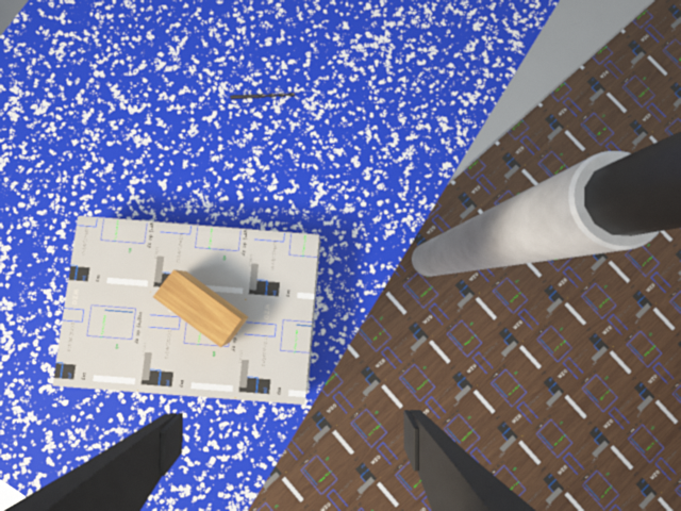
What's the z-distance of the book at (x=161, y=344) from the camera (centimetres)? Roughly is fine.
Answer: The distance from the camera to the book at (x=161, y=344) is 29 cm.
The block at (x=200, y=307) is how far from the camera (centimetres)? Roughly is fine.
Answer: The block at (x=200, y=307) is at a depth of 27 cm.
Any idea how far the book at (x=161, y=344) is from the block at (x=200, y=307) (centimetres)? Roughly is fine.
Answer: The estimated distance from the block at (x=200, y=307) to the book at (x=161, y=344) is 5 cm.
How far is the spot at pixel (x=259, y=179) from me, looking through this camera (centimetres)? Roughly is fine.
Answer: The depth at the spot at pixel (x=259, y=179) is 33 cm.
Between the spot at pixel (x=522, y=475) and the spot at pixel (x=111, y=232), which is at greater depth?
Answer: Of the spot at pixel (x=522, y=475) and the spot at pixel (x=111, y=232), the one farther from the camera is the spot at pixel (x=522, y=475).
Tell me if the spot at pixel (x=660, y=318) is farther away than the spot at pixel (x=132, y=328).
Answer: yes
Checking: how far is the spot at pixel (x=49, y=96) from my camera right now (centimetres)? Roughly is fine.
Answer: The range from the camera to the spot at pixel (x=49, y=96) is 33 cm.
